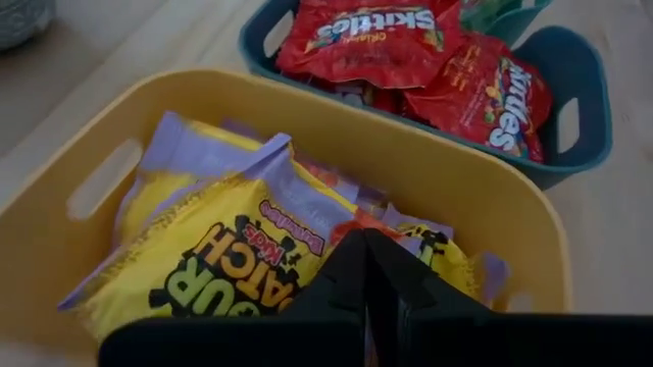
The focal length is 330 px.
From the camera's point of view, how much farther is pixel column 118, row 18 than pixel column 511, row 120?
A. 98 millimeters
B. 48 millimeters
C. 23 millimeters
A.
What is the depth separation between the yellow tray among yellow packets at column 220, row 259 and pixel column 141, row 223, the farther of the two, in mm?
21 millimeters
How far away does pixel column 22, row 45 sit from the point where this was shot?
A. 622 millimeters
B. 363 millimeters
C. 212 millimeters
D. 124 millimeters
C.
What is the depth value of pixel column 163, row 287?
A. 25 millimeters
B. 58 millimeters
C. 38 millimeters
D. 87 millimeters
D.
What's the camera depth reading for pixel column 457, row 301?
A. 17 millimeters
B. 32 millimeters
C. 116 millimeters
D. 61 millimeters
D.
